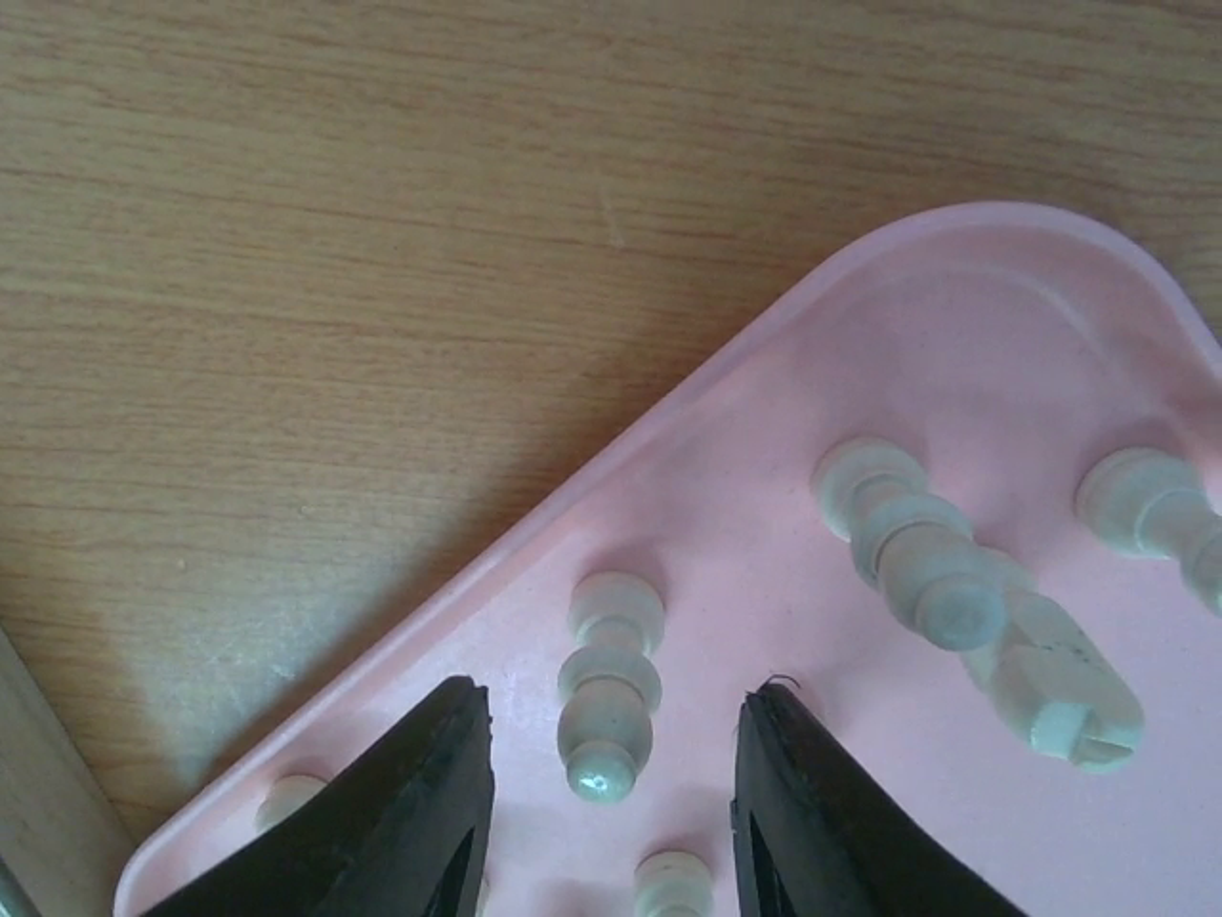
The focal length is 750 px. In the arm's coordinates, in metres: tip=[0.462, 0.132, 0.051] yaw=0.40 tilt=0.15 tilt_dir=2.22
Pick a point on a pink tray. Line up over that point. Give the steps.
Pink tray: pixel (1012, 342)
Where the gripper would land: (620, 722)
Offset right in the picture ≈ 0.058 m
Offset up in the picture ≈ 0.044 m
Picture right, in the arm's axes = (cos(yaw), sin(yaw)) = (cos(0.40), sin(0.40)) = (0.921, 0.389)
Picture up, in the arm's axes = (-sin(yaw), cos(yaw)) = (-0.389, 0.921)
Move = offset right × picture right + offset up × picture up = 0.058 × (0.921, 0.389) + 0.044 × (-0.389, 0.921) = (0.036, 0.063) m
New position = tip + move = (0.462, 0.132) + (0.036, 0.063) = (0.498, 0.195) m
Length of the move = √(0.036² + 0.063²) = 0.073 m
Lined up before moving (within 0.02 m)? 0.073 ≥ 0.02, so no
